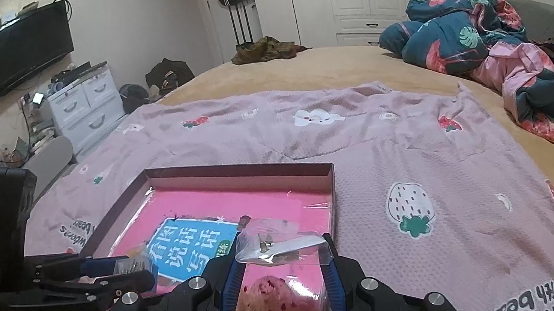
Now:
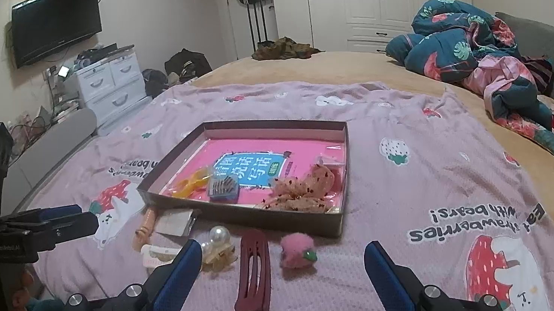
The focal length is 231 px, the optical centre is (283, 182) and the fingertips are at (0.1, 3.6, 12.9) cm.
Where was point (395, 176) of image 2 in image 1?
[410, 261]
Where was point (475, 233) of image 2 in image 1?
out of view
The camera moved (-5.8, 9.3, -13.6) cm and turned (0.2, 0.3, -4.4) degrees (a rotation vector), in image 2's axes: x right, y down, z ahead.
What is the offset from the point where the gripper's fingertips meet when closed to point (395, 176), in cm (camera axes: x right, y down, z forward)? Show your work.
In image 1: (410, 261)
Lens distortion: too large to triangulate
Depth by eye ≈ 31.4 cm
Right of the camera ≈ 16.6 cm
Down from the camera ≈ -1.0 cm
From the fingertips = (right, down, depth) - fingertips = (16.6, -1.0, 31.4) - (0.1, 3.6, 12.9) = (16.5, -4.6, 18.5) cm
Between the fingers? no
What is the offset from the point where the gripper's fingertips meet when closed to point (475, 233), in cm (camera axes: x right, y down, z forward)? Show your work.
In image 1: out of view, so can't triangulate
Depth by eye ≈ 20.9 cm
Right of the camera ≈ 24.1 cm
Down from the camera ≈ 6.3 cm
From the fingertips = (right, down, depth) - fingertips = (24.1, 6.3, 20.9) - (0.1, 3.6, 12.9) = (24.0, 2.7, 8.0) cm
Between the fingers? no
